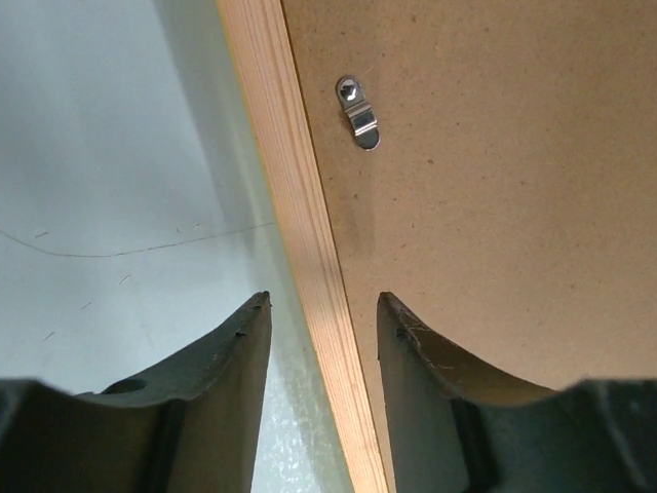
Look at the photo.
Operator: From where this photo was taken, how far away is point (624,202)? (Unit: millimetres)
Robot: It's 178 mm away.
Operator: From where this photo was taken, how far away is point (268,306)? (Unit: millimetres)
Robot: It's 137 mm away.
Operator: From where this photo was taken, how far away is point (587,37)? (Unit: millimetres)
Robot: It's 144 mm away.
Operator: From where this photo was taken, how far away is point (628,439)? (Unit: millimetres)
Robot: It's 31 mm away.
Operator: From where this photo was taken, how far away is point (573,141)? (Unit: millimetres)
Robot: It's 160 mm away.
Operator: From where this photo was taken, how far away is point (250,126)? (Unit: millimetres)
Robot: It's 140 mm away.
